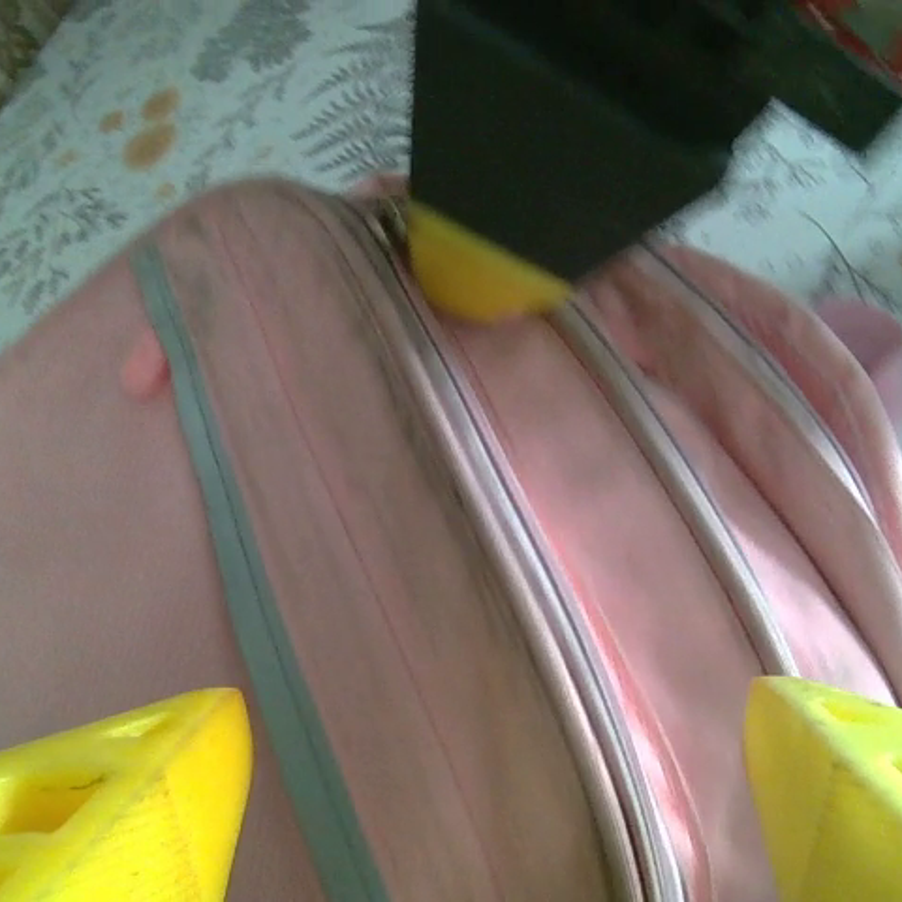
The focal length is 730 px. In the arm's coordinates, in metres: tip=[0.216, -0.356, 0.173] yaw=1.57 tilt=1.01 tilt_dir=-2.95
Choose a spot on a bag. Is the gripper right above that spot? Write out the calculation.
Bag: pixel (431, 671)
Going straight down, the gripper lands at: (546, 750)
Error right in the picture ≈ -0.021 m
Error up in the picture ≈ 0.014 m
Picture right, in the arm's axes = (cos(yaw), sin(yaw)) = (cos(1.57), sin(1.57)) = (0.001, 1.000)
Picture up, in the arm's axes = (-sin(yaw), cos(yaw)) = (-1.000, 0.001)
Move = error right × picture right + error up × picture up = -0.021 × (0.001, 1.000) + 0.014 × (-1.000, 0.001) = (-0.014, -0.021) m
Goal = tip + move = (0.216, -0.356) + (-0.014, -0.021) = (0.202, -0.377) m
Distance to move = √((-0.014)² + (-0.021)²) = 0.025 m
Lined up (within 0.02 m)? 0.025 ≥ 0.02, so no
